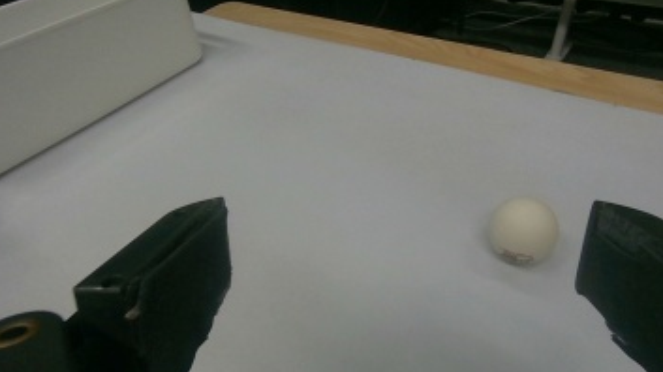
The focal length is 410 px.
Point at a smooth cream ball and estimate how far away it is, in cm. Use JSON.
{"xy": [524, 226], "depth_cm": 22.8}
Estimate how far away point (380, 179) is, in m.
0.312
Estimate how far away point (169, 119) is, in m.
0.394
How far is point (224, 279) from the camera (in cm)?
8.5
